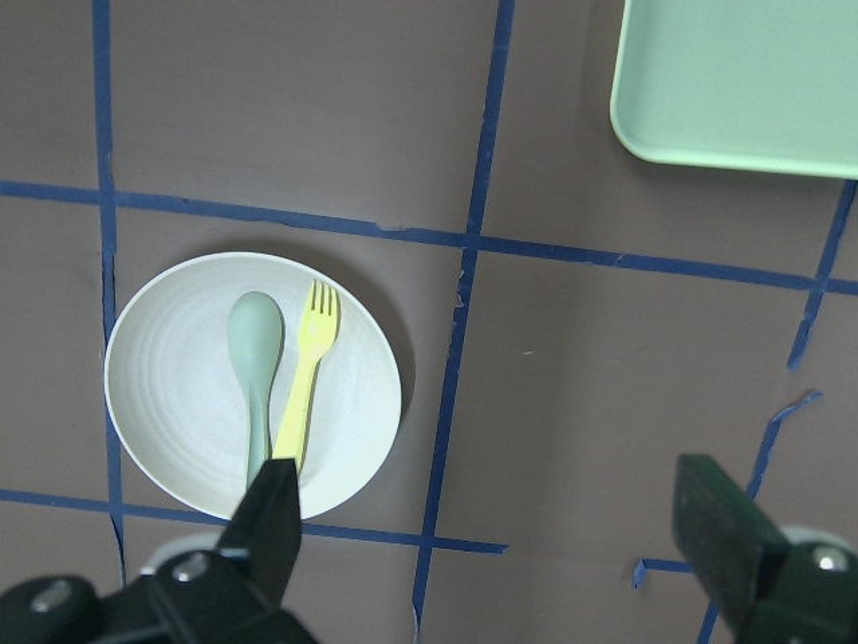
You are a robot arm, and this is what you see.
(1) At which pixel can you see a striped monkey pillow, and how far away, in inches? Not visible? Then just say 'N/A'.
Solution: N/A
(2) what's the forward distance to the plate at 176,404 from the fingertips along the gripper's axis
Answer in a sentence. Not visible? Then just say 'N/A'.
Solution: Along the tool axis, the plate at 176,404 sits beyond the tool tip by 10.7 inches.
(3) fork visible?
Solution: Yes.
